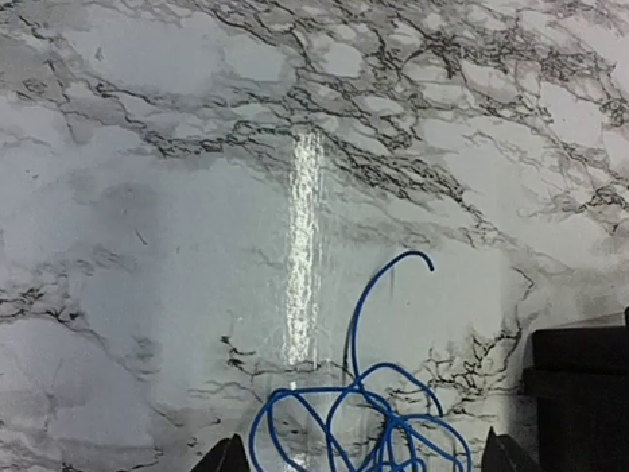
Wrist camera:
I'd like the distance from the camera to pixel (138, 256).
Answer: 18.2 centimetres
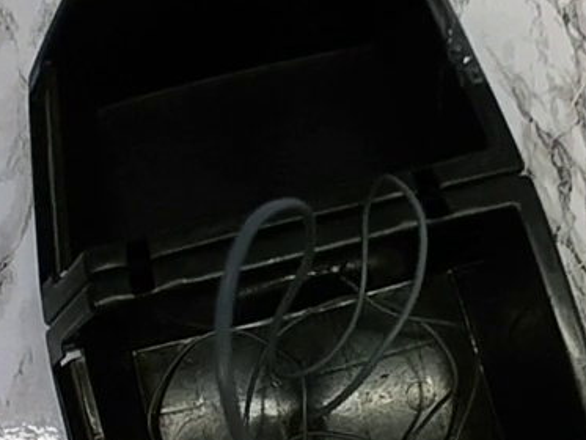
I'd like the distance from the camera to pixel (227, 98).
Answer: 25.6 centimetres
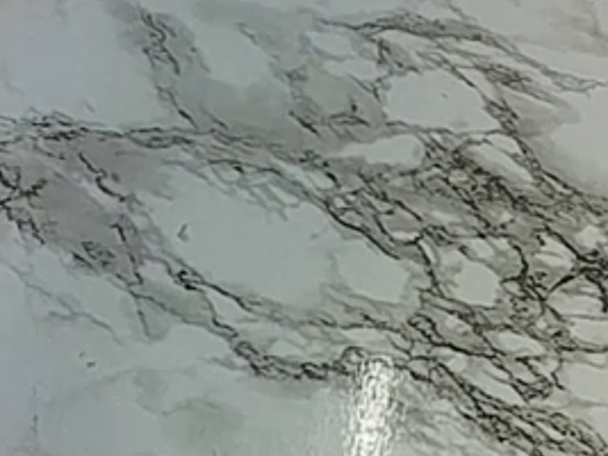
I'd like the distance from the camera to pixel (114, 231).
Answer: 29.9 centimetres
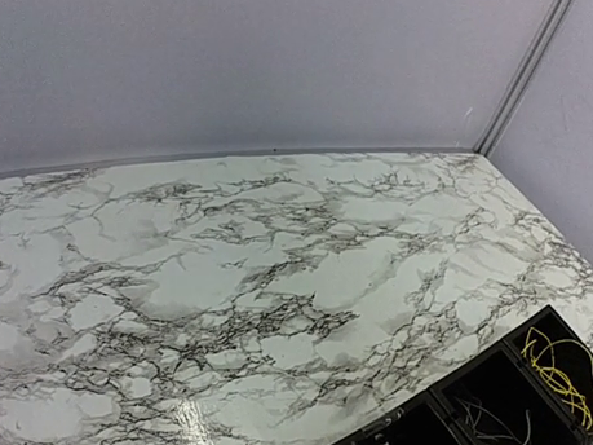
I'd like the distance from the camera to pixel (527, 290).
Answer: 60.6 centimetres
